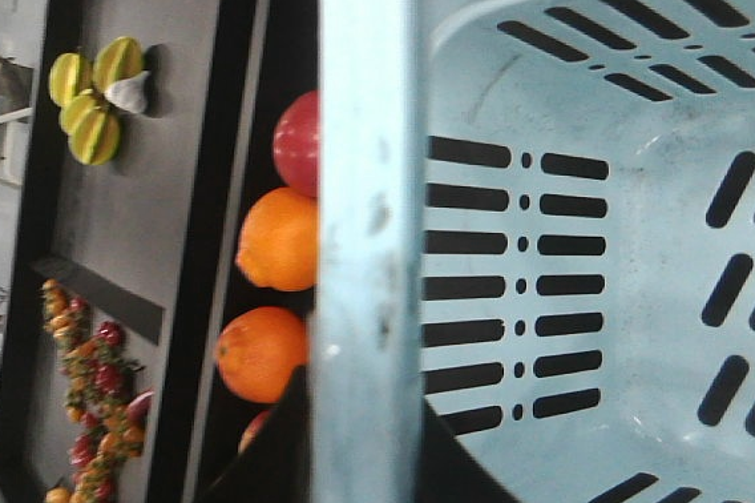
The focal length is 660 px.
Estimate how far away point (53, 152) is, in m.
1.277
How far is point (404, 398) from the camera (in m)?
0.078
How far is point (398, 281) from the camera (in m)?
0.076
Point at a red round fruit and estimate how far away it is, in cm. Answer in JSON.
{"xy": [298, 128], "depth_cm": 54.5}
